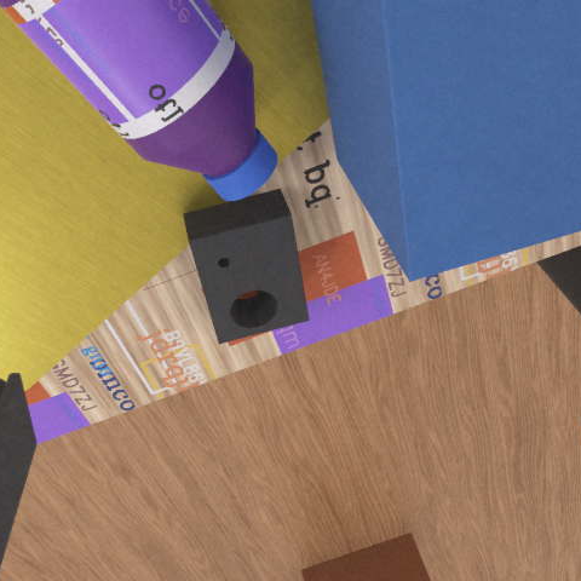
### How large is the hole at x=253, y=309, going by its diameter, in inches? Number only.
1.0

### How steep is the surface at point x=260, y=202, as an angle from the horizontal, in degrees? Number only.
90

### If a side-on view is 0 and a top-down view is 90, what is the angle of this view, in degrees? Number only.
49

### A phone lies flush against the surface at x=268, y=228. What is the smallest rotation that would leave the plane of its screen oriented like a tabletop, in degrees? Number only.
2

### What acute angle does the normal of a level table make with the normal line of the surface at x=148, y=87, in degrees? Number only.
6

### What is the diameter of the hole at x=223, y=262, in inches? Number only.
0.2

